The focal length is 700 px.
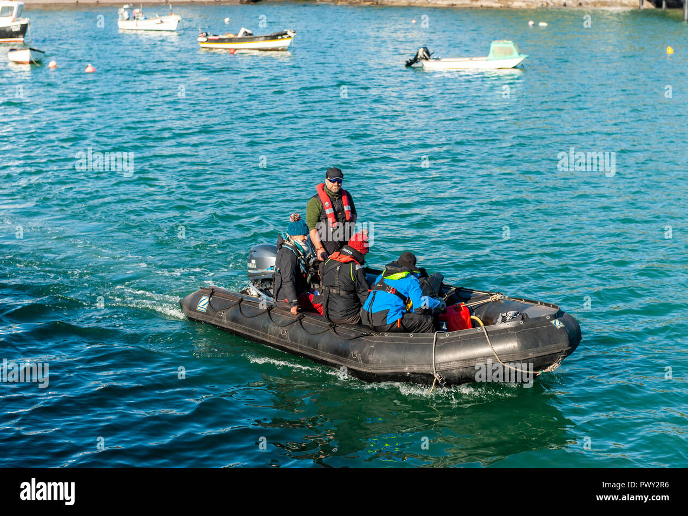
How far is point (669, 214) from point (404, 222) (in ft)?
22.0

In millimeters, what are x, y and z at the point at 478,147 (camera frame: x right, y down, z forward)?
(4616, -3784, 23778)

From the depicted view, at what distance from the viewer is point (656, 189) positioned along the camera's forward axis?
19196mm

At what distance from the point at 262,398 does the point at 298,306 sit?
173 centimetres

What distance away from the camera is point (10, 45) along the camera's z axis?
49.5 m

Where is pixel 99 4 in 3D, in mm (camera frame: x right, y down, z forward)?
(-24204, -25113, 68769)

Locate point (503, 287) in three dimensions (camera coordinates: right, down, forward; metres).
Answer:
(3.19, 0.59, 13.88)

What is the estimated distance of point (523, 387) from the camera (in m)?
10.5

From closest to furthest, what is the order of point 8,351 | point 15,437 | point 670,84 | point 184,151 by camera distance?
1. point 15,437
2. point 8,351
3. point 184,151
4. point 670,84

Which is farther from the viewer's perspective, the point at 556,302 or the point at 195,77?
the point at 195,77

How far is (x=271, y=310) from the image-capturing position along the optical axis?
38.2 feet

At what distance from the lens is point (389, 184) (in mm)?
20249

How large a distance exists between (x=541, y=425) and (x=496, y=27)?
45.6 meters

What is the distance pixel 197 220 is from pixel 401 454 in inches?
400

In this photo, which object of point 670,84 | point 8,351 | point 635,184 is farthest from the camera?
point 670,84

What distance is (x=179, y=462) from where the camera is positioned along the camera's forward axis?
880cm

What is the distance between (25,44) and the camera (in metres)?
49.6

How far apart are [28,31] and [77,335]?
51415 millimetres

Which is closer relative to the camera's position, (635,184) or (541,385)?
(541,385)

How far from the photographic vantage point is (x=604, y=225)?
17042 millimetres

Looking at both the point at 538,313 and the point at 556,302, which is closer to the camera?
the point at 538,313

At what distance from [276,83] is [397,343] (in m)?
27.1

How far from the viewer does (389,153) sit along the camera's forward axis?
23.0 m
